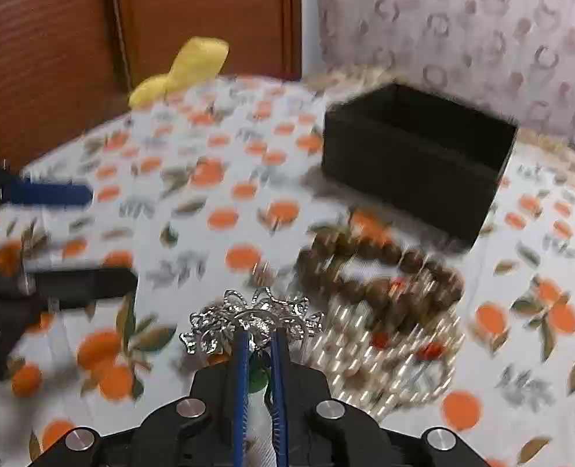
[request] Point 283,175 or point 284,312: which one is farther away from the camera?
[reply] Point 283,175
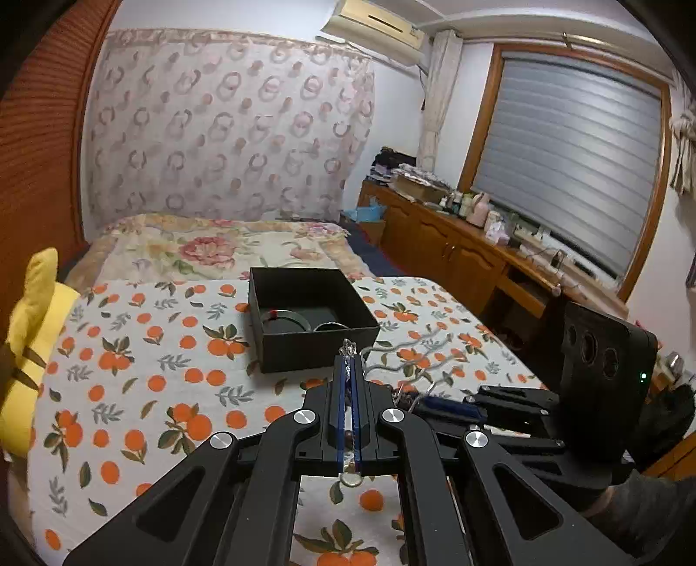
[request] Point 252,311 or point 411,428: which one is farther away from the camera?
[reply] Point 252,311
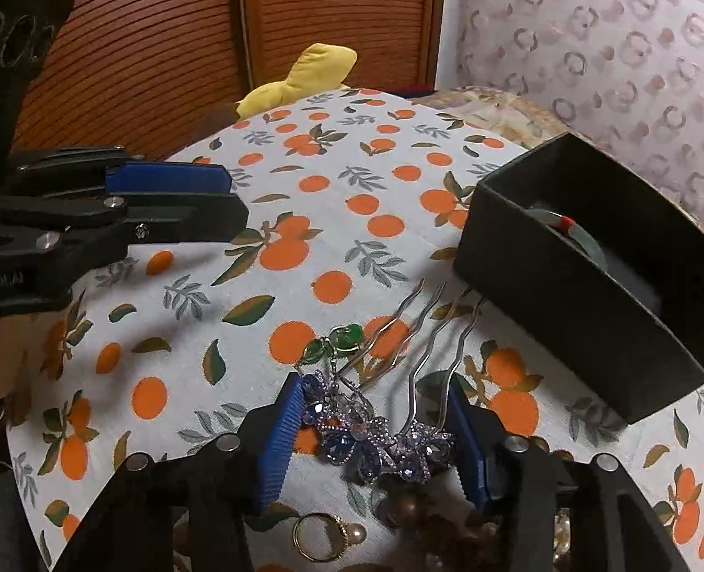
[request] Point 290,307 or point 229,462: which one is farther away from the camera?
[reply] Point 290,307
